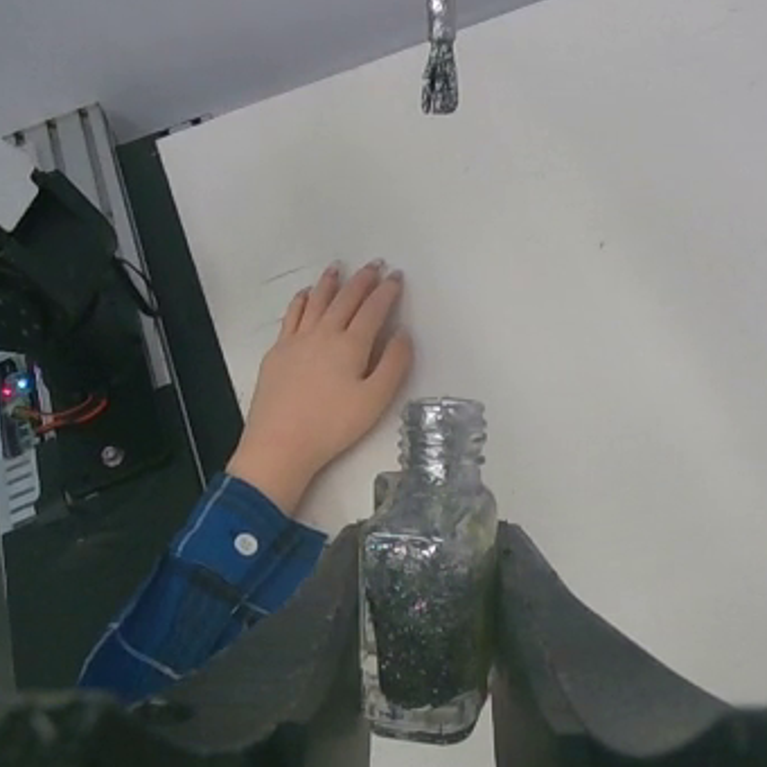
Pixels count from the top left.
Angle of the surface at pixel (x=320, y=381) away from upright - 79 degrees
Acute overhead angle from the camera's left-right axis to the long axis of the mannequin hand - 79 degrees
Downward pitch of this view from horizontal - 52 degrees
